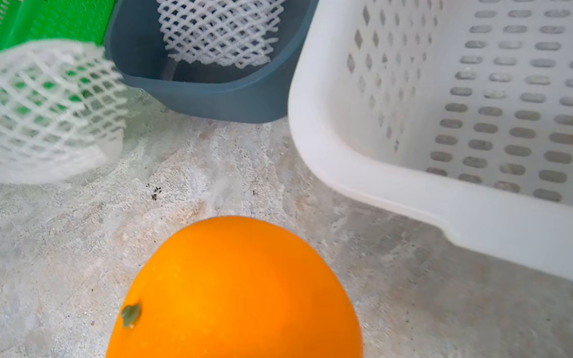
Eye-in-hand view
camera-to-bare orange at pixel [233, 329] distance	72 mm.
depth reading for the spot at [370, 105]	176 mm.
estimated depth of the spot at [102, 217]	288 mm.
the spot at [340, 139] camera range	130 mm.
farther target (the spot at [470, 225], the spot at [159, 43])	The spot at [159, 43].
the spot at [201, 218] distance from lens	257 mm.
